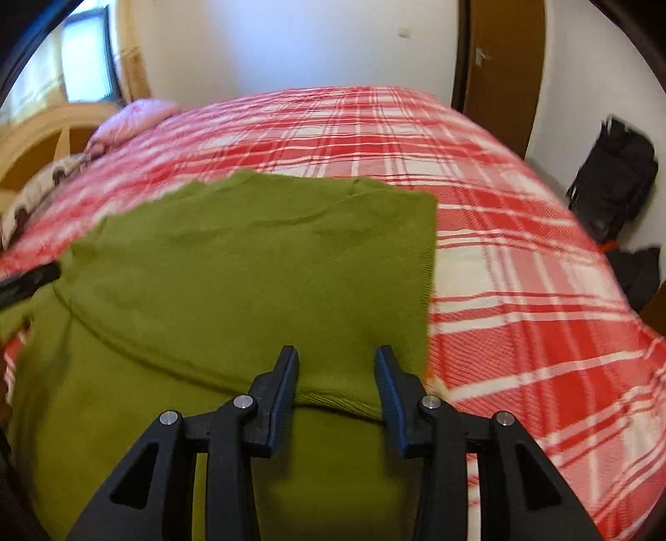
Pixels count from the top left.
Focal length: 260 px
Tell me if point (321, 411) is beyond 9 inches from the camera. no
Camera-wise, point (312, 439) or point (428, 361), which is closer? point (312, 439)
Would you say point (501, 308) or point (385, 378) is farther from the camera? point (501, 308)
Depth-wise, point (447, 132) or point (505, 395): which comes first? point (505, 395)
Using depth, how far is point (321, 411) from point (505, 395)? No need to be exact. ~4 inches
